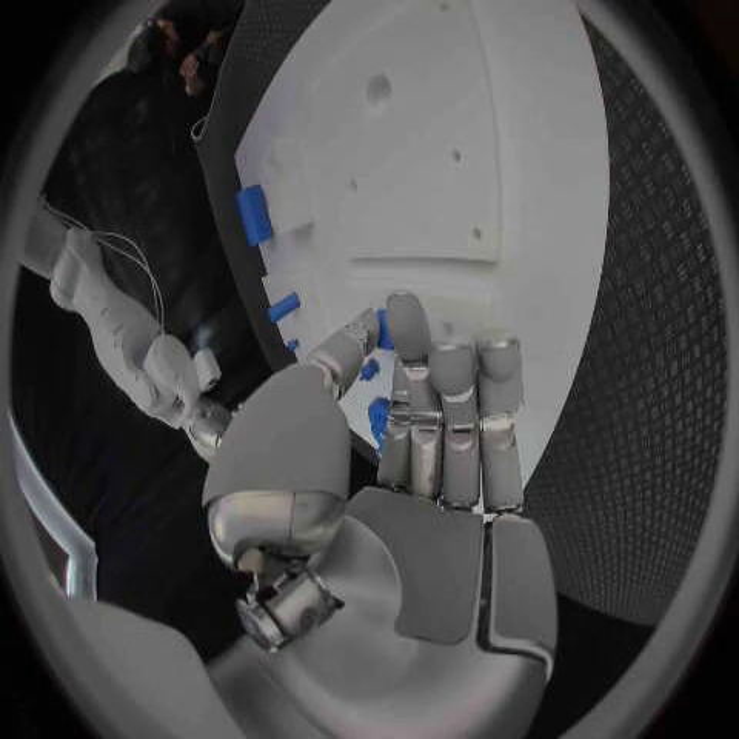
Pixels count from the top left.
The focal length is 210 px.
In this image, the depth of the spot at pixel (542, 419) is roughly 0.107 m.
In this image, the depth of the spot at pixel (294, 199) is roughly 0.154 m.
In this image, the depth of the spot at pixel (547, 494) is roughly 0.129 m.
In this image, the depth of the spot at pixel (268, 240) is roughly 0.260 m.
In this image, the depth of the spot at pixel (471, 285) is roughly 0.107 m.
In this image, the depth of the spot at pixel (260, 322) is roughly 0.522 m.
